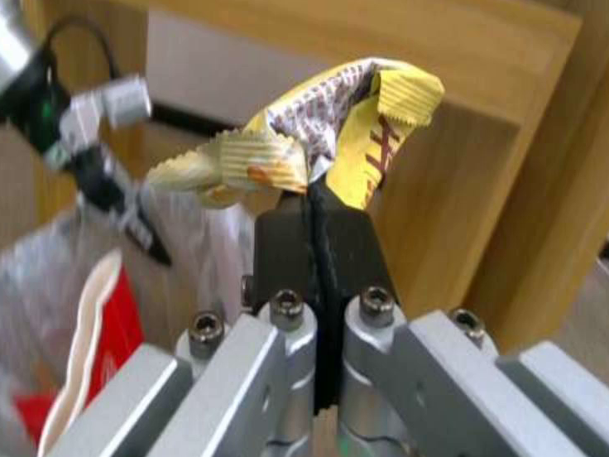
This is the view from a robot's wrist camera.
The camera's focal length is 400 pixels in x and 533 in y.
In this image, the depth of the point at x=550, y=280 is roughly 531 millimeters.
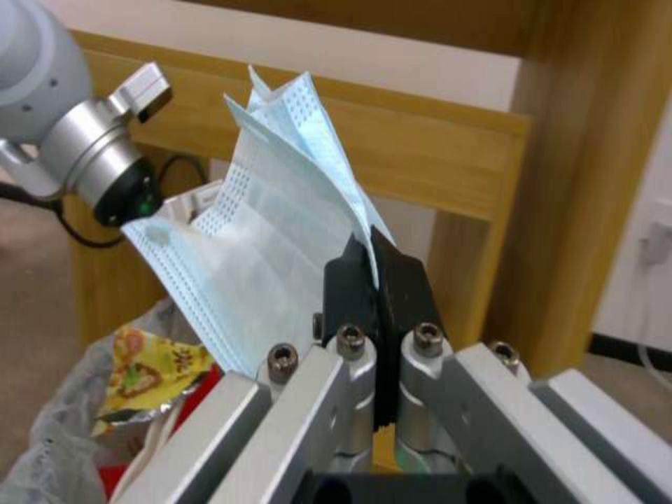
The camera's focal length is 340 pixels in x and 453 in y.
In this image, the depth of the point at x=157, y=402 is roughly 279 millimeters.
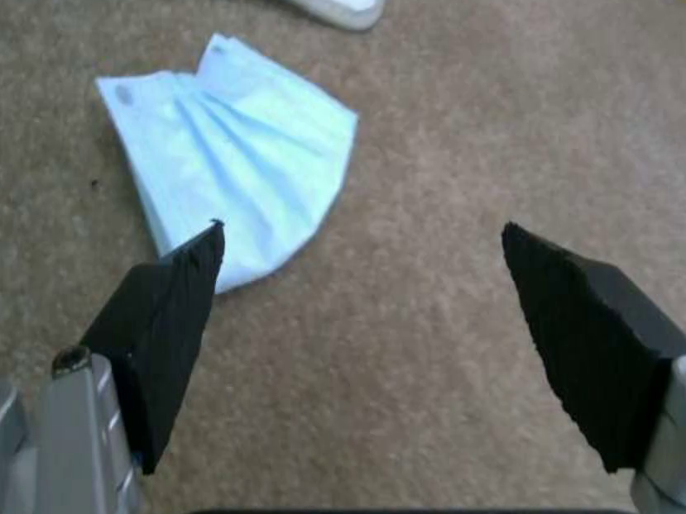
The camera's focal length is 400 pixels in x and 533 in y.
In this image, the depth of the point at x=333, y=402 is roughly 168 millimeters.
